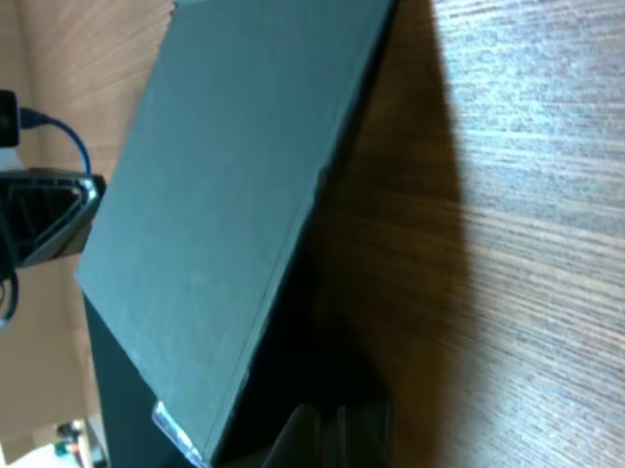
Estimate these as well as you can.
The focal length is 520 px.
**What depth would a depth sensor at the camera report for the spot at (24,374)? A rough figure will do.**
91 cm

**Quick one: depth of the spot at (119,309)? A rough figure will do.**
25 cm

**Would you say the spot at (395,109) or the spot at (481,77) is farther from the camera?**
the spot at (395,109)

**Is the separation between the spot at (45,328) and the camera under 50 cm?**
no

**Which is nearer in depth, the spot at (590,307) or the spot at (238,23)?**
the spot at (590,307)

